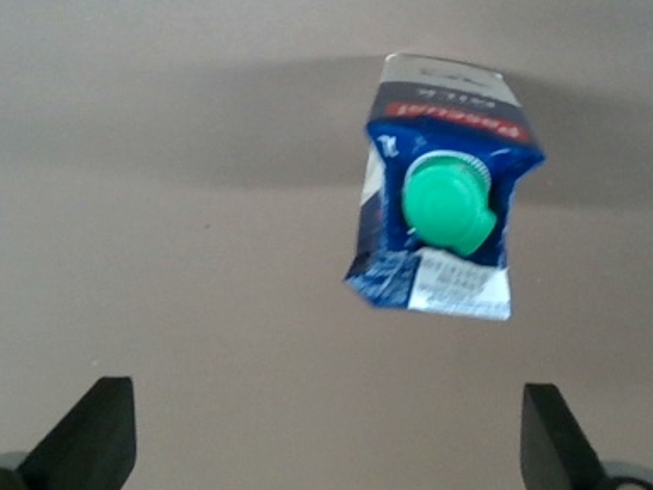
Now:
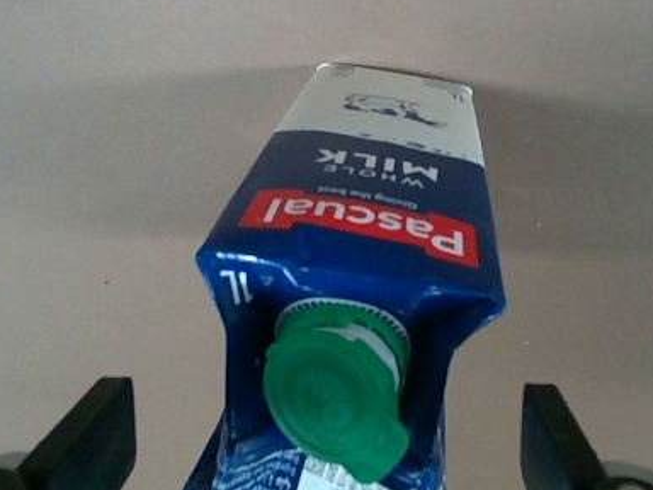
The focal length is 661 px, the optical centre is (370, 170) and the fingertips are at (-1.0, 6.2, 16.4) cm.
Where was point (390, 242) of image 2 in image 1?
[474, 127]
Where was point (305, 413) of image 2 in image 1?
[430, 214]
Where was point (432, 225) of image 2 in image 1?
[498, 122]
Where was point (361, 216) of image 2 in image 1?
[456, 115]
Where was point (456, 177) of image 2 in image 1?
[505, 108]
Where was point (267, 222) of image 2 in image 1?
[401, 114]
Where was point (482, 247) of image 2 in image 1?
[528, 134]
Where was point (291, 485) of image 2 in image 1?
[412, 275]
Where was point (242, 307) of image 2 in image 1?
[392, 159]
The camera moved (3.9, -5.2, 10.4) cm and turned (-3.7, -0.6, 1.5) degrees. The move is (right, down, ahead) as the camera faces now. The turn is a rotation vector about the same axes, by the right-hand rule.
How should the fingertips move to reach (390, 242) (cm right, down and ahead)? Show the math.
Match in image 1: (474, 127)
Lens distortion: small
Without the rotation = (474, 127) rotated by (3.7, 0.6, -1.5) degrees = (480, 81)
Disparity in y = 81 - 242 = -161 px
Pixels from centre = 81 - 170 = -89 px
Depth = (focal length * move down - pixels from centre * move ahead) / disparity = (661 * (-5.2) - (-89) * 10.4) / (-161) = (-3437.2 - (-925.6)) / (-161) = -2511.6 / (-161) = 15.6 cm
Right of the camera = (x - centre x) * depth / focal length = (390 - 370) * 15.6 / 661 = 0.5 cm
Down from the camera = (y - centre y) * depth / focal length = (242 - 170) * 15.6 / 661 = 1.7 cm
Offset = (right, down, depth) - fingertips = (0.5, 1.7, 15.6) - (-1.0, 6.2, 16.4) = (1.5, -4.5, -0.8) cm
Is that point where the fingertips would close? no
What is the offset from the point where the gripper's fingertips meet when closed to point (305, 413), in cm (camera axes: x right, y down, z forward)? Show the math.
Match in image 1: (430, 214)
Lens distortion: small
Without the rotation = (430, 214) rotated by (3.7, 0.6, -1.5) degrees = (437, 170)
Disparity in y = 170 - 413 = -243 px
Pixels from centre = 170 - 170 = 0 px
Depth = (focal length * move down - pixels from centre * move ahead) / disparity = (661 * (-5.2) - 0 * 10.4) / (-243) = (-3437.2 - 0) / (-243) = -3437.2 / (-243) = 14.1 cm
Right of the camera = (x - centre x) * depth / focal length = (305 - 370) * 14.1 / 661 = -1.4 cm
Down from the camera = (y - centre y) * depth / focal length = (413 - 170) * 14.1 / 661 = 5.2 cm
Offset = (right, down, depth) - fingertips = (-1.4, 5.2, 14.1) - (-1.0, 6.2, 16.4) = (-0.4, -1.0, -2.3) cm
Is that point where the fingertips would close? maybe
